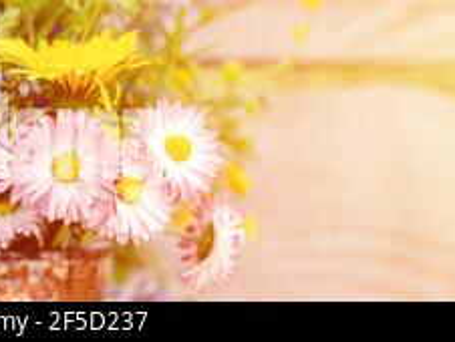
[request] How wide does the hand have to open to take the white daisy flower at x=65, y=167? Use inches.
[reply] 1.2 inches.
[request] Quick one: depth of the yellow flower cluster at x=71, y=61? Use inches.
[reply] 21.3 inches.
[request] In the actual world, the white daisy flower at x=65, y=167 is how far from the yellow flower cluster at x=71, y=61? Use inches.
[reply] 1.2 inches.
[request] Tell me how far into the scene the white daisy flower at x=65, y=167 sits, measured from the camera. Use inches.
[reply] 21.7 inches.
